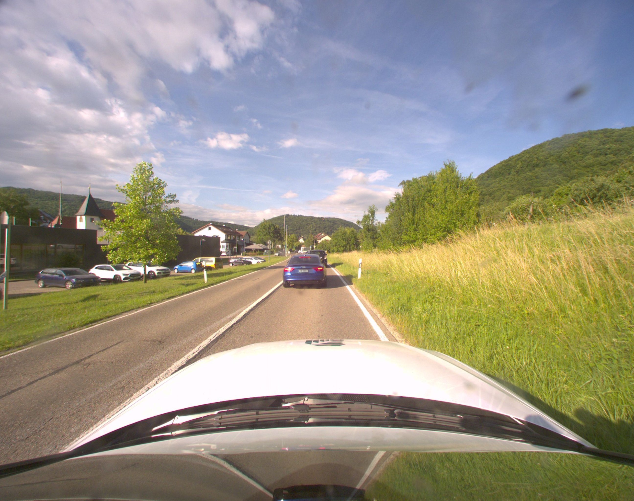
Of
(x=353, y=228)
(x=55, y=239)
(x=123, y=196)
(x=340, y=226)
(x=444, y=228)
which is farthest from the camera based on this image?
(x=353, y=228)

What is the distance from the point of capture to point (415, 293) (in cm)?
687

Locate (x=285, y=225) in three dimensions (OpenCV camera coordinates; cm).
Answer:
(-905, -578, 5890)

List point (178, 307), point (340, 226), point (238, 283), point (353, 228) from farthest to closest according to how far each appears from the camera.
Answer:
point (353, 228)
point (340, 226)
point (238, 283)
point (178, 307)

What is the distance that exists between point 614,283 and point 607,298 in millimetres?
912

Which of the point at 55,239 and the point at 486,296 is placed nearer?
the point at 486,296

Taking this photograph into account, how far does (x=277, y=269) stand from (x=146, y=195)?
1039cm

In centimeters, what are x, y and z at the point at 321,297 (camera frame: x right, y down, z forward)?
(0, 154, 758)

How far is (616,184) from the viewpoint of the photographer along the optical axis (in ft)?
83.9

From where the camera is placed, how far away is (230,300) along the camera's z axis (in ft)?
24.3

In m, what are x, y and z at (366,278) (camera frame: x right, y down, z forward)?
(1.92, 1.21, 10.02)

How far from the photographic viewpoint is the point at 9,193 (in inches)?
1978

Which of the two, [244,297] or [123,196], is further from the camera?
[123,196]

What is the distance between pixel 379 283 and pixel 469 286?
3355mm

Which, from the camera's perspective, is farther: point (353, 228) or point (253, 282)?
point (353, 228)

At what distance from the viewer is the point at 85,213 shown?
72.0m

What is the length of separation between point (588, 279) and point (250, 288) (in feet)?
31.6

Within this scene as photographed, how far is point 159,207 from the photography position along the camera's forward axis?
15.6m

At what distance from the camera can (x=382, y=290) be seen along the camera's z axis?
762cm

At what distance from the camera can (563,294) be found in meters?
3.77

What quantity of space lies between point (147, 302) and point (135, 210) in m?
9.90

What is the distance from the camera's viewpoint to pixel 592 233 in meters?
5.62

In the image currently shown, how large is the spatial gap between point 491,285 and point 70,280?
25.5m
